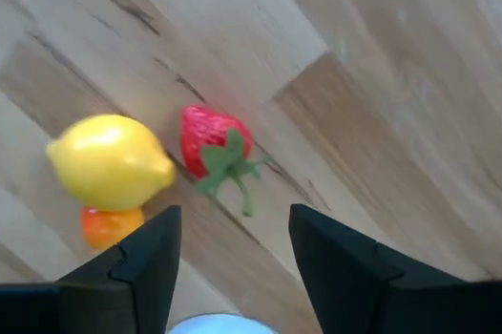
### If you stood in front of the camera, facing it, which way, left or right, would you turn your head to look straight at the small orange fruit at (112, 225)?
Right

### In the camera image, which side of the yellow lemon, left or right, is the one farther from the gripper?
Left

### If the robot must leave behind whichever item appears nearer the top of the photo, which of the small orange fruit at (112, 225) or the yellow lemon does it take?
The small orange fruit

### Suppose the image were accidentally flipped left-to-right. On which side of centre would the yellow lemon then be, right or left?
Right

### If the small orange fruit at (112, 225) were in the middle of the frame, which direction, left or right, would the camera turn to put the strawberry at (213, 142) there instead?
Right

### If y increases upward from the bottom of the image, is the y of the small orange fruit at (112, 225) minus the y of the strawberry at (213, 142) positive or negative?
Negative

